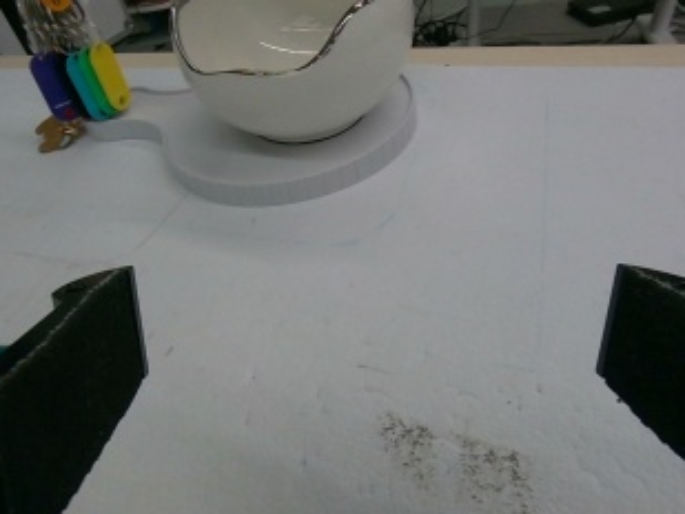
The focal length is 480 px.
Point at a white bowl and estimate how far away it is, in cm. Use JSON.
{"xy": [307, 94], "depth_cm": 23.8}
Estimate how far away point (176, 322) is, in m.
0.223
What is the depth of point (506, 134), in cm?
28.7
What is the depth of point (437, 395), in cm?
17.7
